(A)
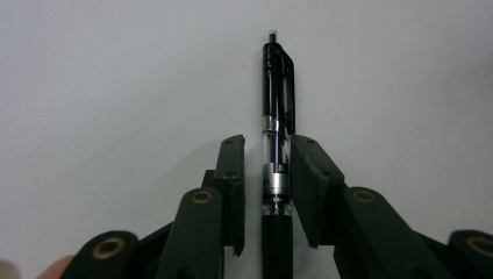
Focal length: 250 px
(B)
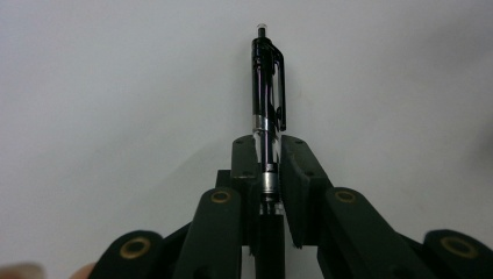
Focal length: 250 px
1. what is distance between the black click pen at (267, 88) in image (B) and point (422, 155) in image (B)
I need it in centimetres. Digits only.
8.9
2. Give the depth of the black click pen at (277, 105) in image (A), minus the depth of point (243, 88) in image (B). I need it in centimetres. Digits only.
-2.6
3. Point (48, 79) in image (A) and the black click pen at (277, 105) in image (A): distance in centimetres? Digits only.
12.2
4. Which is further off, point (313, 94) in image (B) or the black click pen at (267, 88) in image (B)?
point (313, 94) in image (B)
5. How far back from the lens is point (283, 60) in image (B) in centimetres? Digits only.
12.1
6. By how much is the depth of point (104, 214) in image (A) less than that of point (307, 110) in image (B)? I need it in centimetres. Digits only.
3.2
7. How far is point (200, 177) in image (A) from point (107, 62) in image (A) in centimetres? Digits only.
8.6
